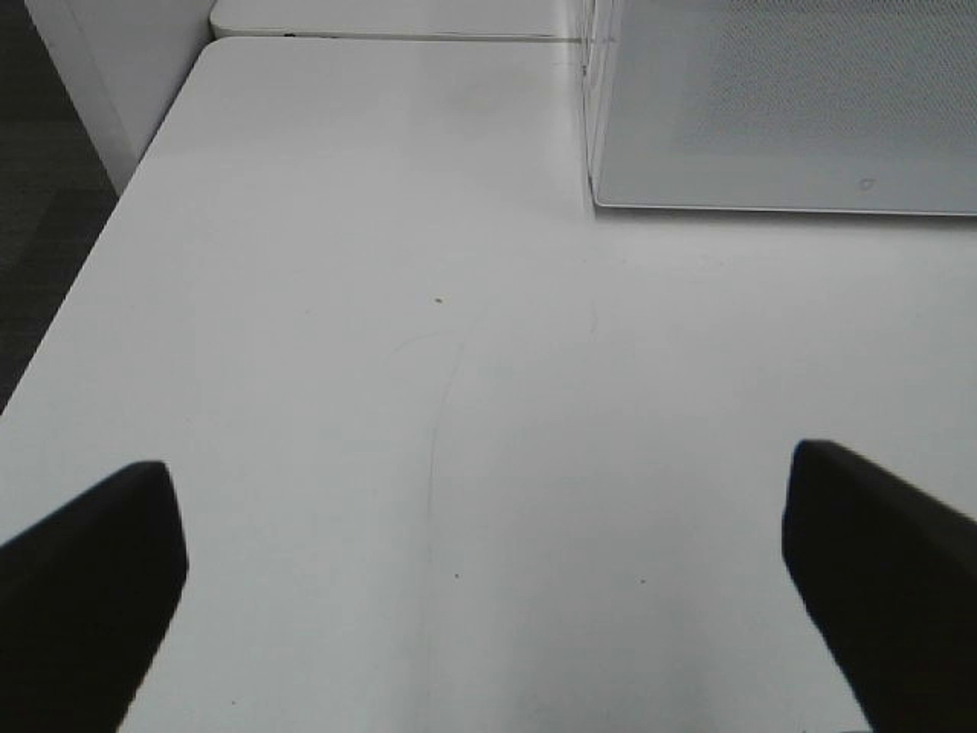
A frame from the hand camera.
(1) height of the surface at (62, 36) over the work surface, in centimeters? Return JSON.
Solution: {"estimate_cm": 10.9}
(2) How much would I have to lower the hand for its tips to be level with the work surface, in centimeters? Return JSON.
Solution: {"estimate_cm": 25.2}
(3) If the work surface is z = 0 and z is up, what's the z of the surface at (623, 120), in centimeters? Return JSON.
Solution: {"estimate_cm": 9.0}
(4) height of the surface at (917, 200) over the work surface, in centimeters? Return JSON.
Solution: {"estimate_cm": 2.6}
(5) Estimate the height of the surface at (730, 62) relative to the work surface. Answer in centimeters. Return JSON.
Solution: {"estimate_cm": 12.9}
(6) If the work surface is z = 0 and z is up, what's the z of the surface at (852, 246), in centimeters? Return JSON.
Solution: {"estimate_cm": 0.0}
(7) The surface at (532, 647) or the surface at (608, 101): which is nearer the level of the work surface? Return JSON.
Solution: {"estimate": "surface at (532, 647)"}
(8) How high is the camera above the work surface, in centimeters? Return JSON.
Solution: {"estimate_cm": 36.4}
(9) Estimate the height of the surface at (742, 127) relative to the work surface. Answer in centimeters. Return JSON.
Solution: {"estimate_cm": 8.4}
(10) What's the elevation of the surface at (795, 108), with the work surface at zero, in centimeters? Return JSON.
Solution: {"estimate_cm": 9.8}
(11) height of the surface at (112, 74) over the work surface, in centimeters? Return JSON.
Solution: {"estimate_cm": 6.9}
